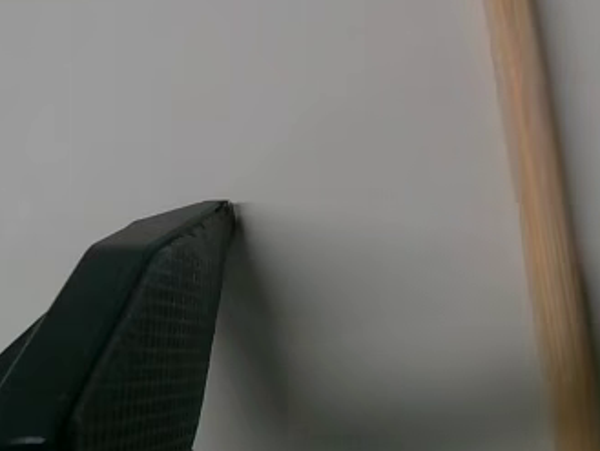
Relative to the camera, the surface at x=39, y=431 sits at a depth of 6cm.
The surface at x=301, y=159 appears at a camera distance of 10cm.
From where the picture was taken, the loose chopstick at x=524, y=134 is about 10cm away.
The distance of the loose chopstick at x=524, y=134 from the surface at x=39, y=431 is about 7cm.
Seen from the camera, the surface at x=542, y=126 lies at a depth of 10cm.
The surface at x=219, y=356 is at a depth of 10cm.
Looking through the camera, the surface at x=595, y=437 is about 10cm away.
